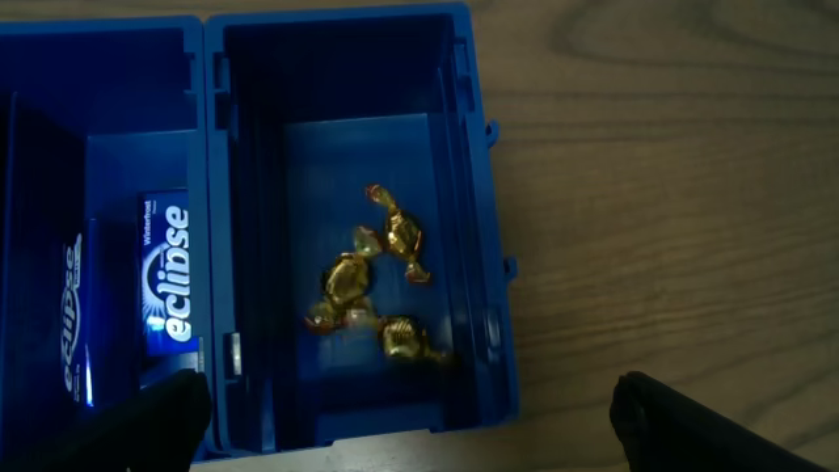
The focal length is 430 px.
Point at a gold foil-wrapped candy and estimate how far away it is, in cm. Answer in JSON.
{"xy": [403, 234], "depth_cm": 22.1}
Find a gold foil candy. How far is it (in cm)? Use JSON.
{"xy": [403, 336], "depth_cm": 21.2}
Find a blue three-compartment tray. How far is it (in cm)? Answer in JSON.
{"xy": [266, 110], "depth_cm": 20.9}
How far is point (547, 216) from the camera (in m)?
0.245
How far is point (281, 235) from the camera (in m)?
0.211
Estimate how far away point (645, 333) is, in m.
0.239
